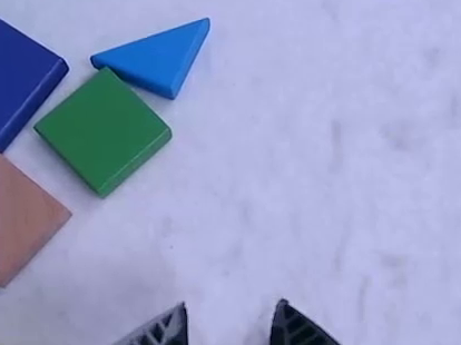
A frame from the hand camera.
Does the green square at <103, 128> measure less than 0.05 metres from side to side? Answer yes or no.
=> yes
